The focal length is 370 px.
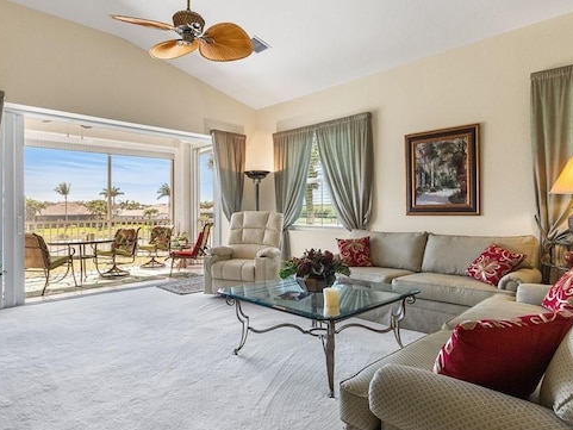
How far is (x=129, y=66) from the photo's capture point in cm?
483

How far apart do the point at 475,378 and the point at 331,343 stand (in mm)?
1206

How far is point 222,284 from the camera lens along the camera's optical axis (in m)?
4.62

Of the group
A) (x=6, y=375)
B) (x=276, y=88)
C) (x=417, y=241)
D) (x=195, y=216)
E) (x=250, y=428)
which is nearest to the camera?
(x=250, y=428)

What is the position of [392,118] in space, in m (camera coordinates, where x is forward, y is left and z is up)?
(4.60, -1.29, 1.19)

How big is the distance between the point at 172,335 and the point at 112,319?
894 millimetres

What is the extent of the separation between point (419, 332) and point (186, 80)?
4554mm

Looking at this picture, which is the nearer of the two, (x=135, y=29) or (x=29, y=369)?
(x=29, y=369)

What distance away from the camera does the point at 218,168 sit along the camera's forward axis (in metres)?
5.88

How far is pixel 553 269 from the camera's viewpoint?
3446 mm

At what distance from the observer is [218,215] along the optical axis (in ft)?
20.8

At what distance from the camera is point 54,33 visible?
4.20 meters

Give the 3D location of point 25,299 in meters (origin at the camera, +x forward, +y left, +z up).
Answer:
(4.60, 3.28, -1.06)

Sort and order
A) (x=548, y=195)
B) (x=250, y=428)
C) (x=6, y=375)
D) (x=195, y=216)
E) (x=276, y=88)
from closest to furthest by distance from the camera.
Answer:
(x=250, y=428), (x=6, y=375), (x=548, y=195), (x=276, y=88), (x=195, y=216)

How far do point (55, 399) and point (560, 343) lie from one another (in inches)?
100

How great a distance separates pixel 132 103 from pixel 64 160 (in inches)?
153

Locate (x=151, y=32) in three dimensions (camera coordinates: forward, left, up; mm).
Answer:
(4510, 1671, 2258)

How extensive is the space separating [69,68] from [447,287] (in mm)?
4740

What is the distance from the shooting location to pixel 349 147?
4934 mm

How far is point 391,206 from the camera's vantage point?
183 inches

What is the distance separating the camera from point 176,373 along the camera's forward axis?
2559 millimetres

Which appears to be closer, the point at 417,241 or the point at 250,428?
the point at 250,428

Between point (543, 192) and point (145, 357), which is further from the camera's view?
point (543, 192)
